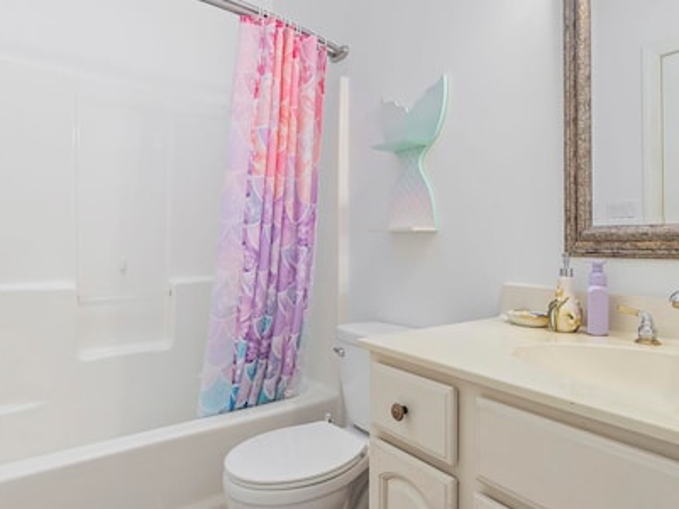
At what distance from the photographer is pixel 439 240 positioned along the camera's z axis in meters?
1.50

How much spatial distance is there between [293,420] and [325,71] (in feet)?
4.67

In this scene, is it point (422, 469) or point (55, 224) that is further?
point (55, 224)

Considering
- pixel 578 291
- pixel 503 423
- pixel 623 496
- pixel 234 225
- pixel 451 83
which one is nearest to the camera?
pixel 623 496

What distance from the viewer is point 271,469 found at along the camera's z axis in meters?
1.27

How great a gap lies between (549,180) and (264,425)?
52.3 inches

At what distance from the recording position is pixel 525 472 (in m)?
0.65

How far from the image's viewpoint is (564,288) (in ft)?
3.43

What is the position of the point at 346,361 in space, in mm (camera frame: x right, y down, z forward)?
(38, 392, 1690)

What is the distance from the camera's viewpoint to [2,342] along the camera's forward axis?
199 cm

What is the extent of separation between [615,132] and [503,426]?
776 mm

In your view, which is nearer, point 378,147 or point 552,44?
point 552,44

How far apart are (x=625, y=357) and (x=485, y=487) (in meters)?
0.40

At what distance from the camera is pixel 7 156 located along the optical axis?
2.00 meters

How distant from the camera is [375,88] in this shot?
71.2 inches

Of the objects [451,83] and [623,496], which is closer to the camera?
[623,496]

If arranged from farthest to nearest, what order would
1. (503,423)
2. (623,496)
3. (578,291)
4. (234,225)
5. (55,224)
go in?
(55,224) > (234,225) > (578,291) > (503,423) > (623,496)

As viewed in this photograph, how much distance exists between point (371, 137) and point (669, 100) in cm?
111

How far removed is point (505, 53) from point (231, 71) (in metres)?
1.62

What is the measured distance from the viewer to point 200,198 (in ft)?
7.76

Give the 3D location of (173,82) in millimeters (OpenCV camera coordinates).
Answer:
(-760, -819, 2298)

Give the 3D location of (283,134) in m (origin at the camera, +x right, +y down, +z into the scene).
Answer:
(-0.20, -0.46, 1.77)

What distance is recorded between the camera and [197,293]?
7.70ft
